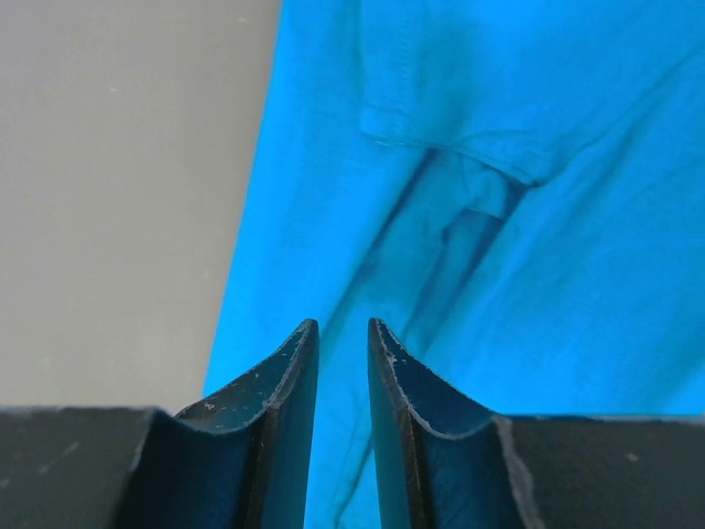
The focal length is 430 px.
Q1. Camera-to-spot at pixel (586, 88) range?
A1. 145 mm.

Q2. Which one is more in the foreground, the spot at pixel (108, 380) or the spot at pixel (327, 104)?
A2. The spot at pixel (327, 104).

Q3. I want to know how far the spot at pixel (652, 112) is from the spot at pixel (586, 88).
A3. 23 mm.

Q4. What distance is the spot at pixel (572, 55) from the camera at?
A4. 144 mm.

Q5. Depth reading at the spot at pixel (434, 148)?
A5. 162 mm.

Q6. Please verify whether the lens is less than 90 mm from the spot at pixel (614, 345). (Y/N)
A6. N.

